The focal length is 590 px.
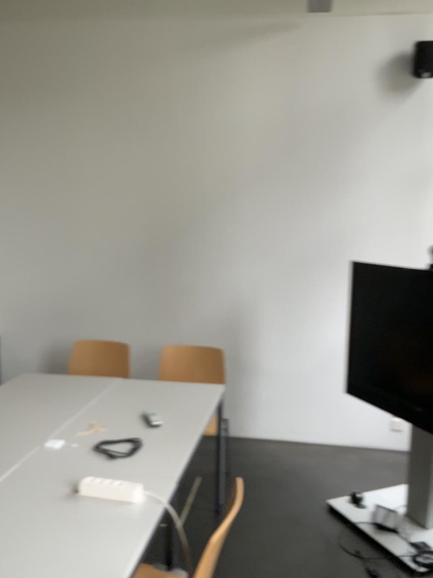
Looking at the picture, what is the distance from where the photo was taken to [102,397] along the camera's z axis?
2.98 metres

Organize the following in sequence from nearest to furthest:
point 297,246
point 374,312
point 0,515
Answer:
point 0,515 → point 374,312 → point 297,246

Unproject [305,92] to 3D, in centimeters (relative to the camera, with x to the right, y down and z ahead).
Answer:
(62, -136, 412)

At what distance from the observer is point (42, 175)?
4.50 metres

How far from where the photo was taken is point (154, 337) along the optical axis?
4486mm

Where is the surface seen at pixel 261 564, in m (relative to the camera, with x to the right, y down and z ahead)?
(0.21, 1.31, 2.80)

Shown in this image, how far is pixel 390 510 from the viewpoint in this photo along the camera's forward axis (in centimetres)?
333

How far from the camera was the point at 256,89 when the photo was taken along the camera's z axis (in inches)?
165

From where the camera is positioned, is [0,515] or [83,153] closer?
[0,515]

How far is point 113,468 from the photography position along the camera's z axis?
7.02 feet

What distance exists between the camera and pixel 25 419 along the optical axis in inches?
104

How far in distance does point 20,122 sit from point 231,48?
1.68 metres

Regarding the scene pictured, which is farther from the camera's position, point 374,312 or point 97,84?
point 97,84

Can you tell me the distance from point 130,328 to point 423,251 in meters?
2.21

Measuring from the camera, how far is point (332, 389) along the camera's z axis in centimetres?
434

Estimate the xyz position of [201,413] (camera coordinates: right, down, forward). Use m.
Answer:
(-0.07, 0.59, 2.79)

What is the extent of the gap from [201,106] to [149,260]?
46.3 inches

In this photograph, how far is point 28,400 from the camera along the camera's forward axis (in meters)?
2.92

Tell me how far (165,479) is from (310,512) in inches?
62.0

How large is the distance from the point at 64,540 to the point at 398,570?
5.97ft

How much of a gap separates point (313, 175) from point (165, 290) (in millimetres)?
1368

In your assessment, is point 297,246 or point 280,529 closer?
point 280,529

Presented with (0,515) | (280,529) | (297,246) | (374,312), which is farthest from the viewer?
(297,246)
